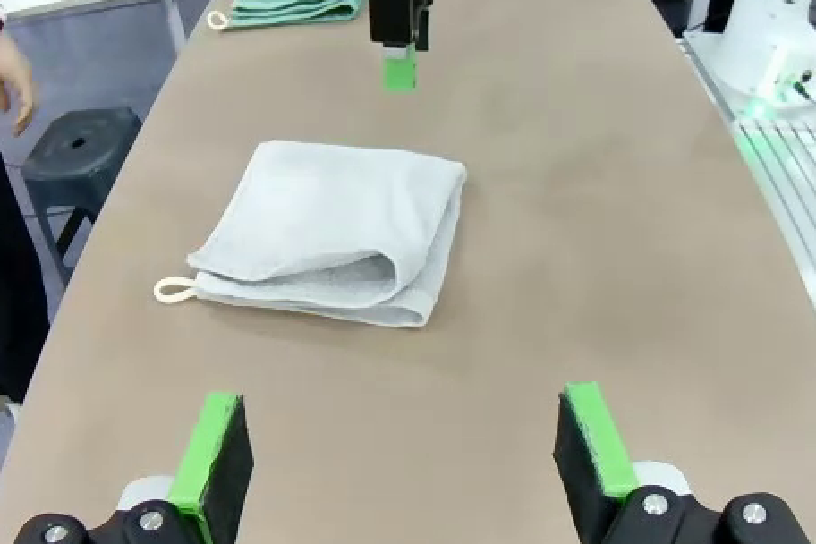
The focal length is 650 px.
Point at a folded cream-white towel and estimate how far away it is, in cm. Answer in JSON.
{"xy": [326, 237], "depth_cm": 51.1}
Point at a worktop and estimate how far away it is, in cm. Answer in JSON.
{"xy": [584, 330], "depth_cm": 43.9}
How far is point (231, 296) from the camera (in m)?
0.470
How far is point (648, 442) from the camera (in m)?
0.376
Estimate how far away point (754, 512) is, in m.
0.088
